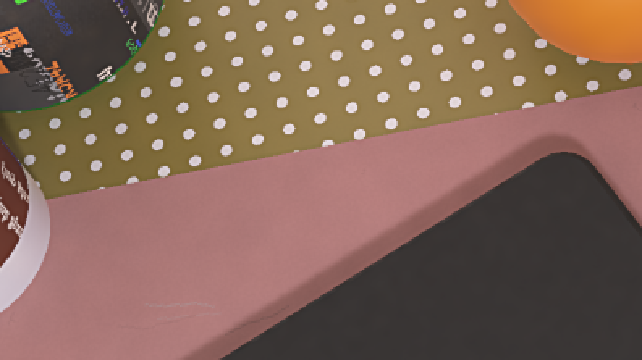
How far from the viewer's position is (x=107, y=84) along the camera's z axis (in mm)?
536

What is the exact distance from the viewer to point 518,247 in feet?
1.532

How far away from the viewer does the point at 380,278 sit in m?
0.472

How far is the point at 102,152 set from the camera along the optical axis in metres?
0.525

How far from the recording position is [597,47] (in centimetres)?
46.9

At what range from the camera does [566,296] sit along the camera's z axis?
458 millimetres
